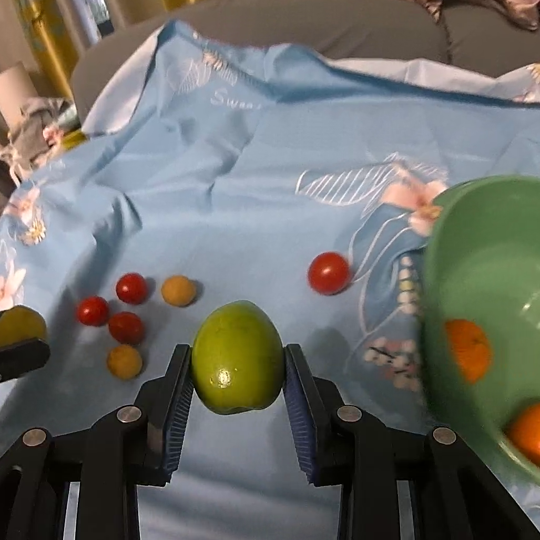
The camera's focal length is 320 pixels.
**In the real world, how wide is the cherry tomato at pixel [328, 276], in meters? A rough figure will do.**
Approximately 0.03 m.

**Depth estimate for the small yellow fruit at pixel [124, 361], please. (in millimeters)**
The depth is 216 mm.

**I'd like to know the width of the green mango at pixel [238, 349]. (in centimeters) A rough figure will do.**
I'd put it at 3 cm.

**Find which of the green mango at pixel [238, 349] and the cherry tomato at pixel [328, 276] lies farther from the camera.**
That's the cherry tomato.

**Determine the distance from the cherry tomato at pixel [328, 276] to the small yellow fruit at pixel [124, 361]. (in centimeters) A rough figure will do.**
~16 cm

